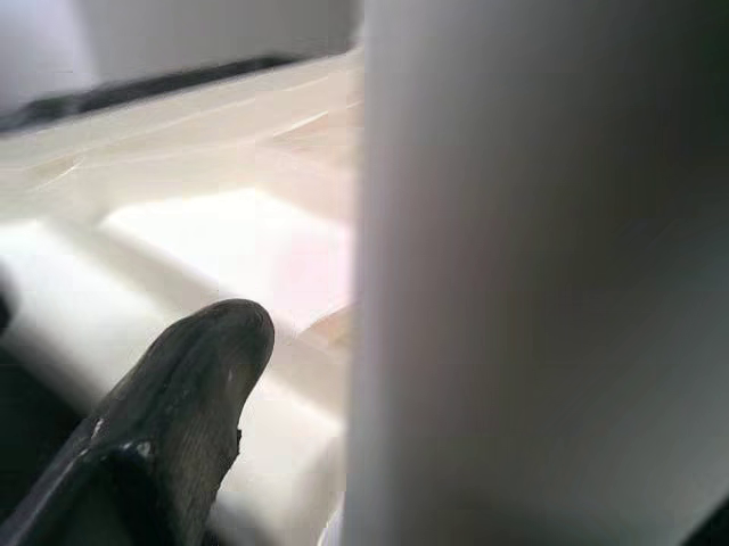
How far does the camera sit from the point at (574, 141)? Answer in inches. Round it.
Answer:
It's roughly 3 in from the lens.
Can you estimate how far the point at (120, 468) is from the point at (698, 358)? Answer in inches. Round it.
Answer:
Just about 4 in.
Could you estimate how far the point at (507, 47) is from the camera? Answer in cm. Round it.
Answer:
About 9 cm.
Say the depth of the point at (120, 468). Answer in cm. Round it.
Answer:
About 6 cm from the camera.
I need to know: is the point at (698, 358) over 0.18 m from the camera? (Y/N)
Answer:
N
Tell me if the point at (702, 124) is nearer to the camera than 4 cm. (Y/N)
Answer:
N
